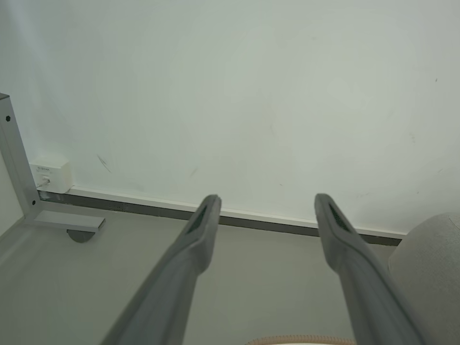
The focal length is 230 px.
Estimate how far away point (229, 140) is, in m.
0.675
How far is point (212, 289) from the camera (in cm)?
62.5
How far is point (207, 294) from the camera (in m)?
0.608
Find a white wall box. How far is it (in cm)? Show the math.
Location: (50, 173)
Edges: (47, 155), (56, 192)
Apparent size = √((56 - 47)² + (192 - 155)²) = 38 px
Physical size ≈ 11.3 cm
Distance = focal length × physical size / apparent size = 230 × 11.3 / 38 = 68.4 cm
